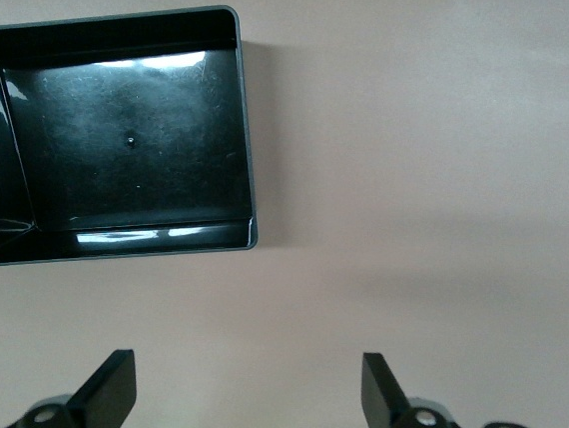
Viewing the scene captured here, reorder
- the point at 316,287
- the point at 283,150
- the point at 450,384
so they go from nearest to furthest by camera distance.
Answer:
1. the point at 283,150
2. the point at 316,287
3. the point at 450,384

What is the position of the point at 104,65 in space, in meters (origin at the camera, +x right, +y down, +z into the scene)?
(-0.224, -0.184, 0.476)

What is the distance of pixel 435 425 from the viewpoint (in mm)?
100

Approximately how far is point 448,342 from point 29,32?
64.7 cm

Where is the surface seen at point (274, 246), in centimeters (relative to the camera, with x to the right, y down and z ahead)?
(-1.4, 4.4, 52.7)

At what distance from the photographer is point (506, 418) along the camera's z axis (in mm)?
590

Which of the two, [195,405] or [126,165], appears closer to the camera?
[126,165]

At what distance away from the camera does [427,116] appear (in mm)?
487

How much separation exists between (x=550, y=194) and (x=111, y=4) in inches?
23.78

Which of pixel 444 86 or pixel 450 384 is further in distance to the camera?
pixel 450 384

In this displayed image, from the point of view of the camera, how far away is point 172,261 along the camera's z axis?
0.534 metres

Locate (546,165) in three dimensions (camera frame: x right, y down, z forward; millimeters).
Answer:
(338, -62, 500)

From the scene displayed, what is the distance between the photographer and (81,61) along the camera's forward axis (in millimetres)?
475

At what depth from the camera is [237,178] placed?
505 millimetres

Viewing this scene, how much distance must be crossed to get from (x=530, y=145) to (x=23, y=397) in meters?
0.817

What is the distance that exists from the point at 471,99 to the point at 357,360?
1.274 feet

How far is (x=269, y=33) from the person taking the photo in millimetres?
466

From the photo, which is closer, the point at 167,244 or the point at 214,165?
the point at 167,244

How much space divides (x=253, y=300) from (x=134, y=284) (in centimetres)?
17.0

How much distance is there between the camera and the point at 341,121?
48.8cm

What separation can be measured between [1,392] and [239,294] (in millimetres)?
412

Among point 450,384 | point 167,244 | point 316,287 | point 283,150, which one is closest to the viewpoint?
point 167,244

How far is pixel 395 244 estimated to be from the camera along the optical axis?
1.723ft
